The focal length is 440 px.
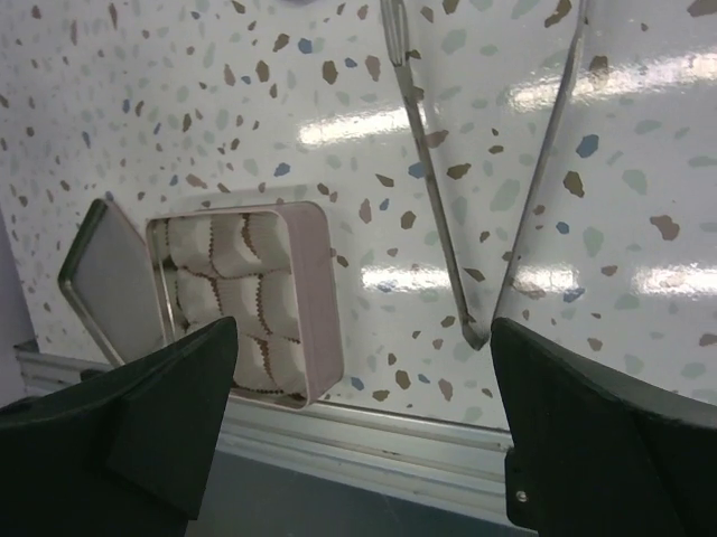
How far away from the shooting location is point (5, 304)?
2.314ft

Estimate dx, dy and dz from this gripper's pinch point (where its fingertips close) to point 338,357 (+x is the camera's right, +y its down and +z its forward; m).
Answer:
(-0.026, 0.061, 0.273)

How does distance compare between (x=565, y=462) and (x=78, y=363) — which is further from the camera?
(x=78, y=363)

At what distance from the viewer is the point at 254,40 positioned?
1.289ft

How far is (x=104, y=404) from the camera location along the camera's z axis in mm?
76

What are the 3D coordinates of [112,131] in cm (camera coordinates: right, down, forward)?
(-29.7, -16.8, 50.8)

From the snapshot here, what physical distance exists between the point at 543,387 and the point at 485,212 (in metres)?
0.246

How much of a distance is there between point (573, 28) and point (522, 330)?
25.0cm

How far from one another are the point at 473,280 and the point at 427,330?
0.062 m

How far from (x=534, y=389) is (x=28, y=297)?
0.818 m

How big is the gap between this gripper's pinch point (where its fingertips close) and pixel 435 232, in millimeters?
222

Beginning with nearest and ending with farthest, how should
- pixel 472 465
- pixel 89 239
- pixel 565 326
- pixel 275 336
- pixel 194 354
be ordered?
pixel 194 354 → pixel 565 326 → pixel 472 465 → pixel 275 336 → pixel 89 239

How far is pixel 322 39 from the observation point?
36.3 centimetres

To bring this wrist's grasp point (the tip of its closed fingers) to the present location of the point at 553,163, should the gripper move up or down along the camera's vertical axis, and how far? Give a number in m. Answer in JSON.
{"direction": "up", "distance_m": 0.096}

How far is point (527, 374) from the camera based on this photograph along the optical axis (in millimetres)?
117

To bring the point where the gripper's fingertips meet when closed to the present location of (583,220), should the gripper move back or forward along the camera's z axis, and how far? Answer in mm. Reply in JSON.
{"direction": "forward", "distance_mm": 156}

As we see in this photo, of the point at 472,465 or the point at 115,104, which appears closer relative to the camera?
the point at 472,465

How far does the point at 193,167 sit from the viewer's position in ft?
1.517

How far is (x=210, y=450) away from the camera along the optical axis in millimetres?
124

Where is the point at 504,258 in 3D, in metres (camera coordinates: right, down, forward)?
(0.105, -0.013, 0.336)

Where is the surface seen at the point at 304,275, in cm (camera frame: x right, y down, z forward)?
(-5.3, 0.0, 37.1)

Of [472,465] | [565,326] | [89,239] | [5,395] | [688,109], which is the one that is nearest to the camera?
[688,109]

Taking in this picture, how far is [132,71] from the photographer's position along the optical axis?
471 millimetres

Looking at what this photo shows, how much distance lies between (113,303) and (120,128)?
0.757ft

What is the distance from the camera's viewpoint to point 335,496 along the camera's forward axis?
47.1 cm

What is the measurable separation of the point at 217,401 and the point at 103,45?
52.3 centimetres

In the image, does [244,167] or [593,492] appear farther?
[244,167]
